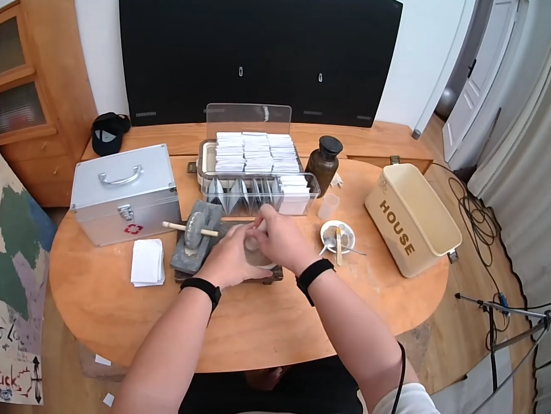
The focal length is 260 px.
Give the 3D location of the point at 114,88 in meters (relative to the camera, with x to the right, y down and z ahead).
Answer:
(-0.754, -0.574, 0.960)

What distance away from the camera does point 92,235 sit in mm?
481

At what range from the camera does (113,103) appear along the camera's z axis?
3.336 ft

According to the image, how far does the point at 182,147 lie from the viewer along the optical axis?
109.2 cm

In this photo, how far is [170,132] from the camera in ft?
3.679

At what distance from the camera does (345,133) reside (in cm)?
156.2

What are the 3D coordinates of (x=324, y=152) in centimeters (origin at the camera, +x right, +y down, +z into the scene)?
(12.9, -13.9, 64.7)

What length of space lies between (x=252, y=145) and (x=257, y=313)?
427mm

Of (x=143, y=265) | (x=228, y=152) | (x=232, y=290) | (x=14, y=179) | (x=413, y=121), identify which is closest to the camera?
(x=143, y=265)

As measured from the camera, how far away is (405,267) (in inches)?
24.70

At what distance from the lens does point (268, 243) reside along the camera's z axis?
441mm

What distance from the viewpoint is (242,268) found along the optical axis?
45.2 cm

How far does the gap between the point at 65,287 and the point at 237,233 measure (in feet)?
1.454

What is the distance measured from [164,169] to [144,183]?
0.054 meters

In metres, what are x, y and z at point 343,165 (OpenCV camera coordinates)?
(0.259, -0.151, 0.933)

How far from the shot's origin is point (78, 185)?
0.434 metres

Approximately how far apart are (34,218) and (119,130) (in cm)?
71.9

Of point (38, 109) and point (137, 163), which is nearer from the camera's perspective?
point (137, 163)

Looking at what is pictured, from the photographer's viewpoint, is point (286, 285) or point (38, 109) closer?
point (286, 285)

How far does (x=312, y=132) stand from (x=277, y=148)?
77.8 cm

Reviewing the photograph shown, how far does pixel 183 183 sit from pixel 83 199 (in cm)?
32.6

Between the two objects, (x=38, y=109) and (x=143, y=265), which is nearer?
(x=143, y=265)

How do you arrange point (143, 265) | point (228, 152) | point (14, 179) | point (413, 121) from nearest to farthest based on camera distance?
point (143, 265) < point (228, 152) < point (14, 179) < point (413, 121)
